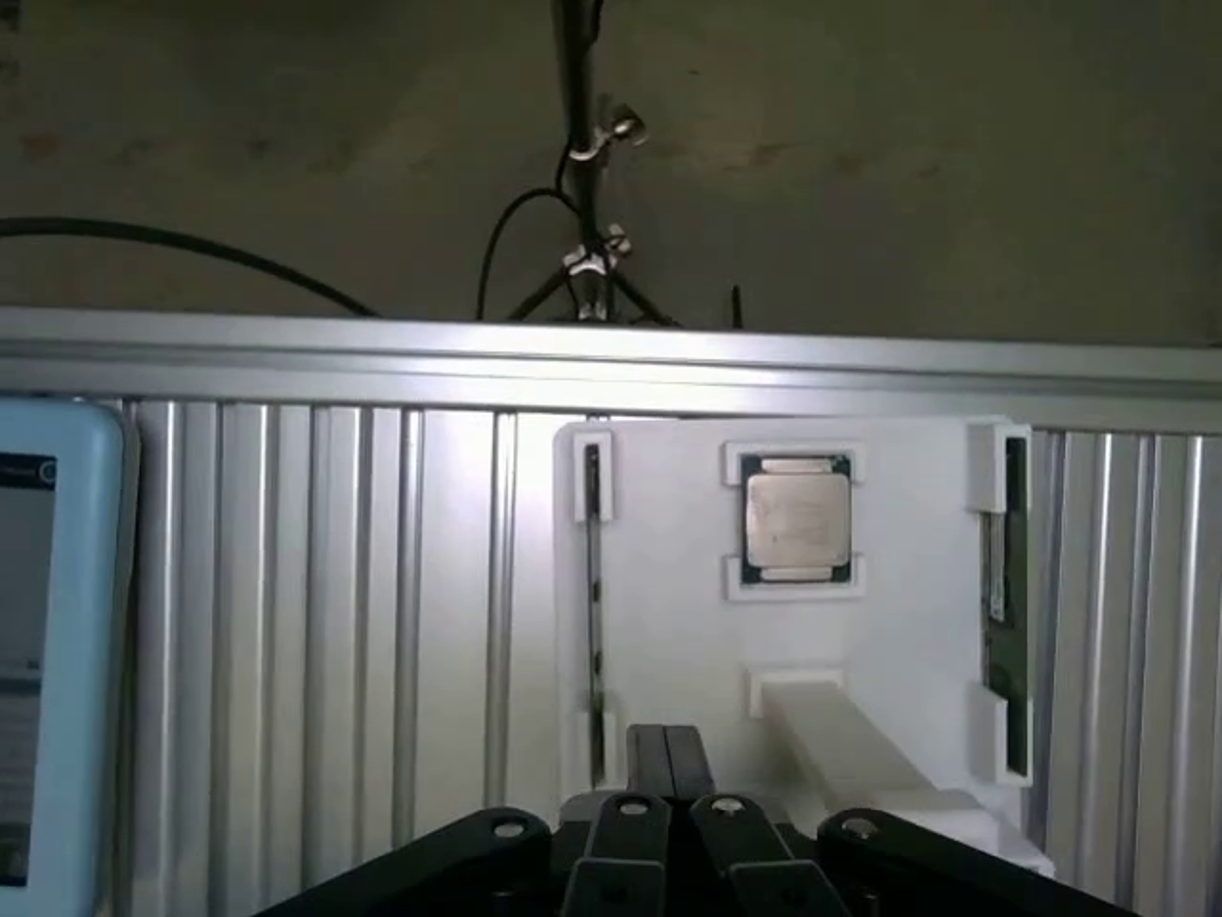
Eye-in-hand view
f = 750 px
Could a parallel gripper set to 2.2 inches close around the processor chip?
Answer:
Yes
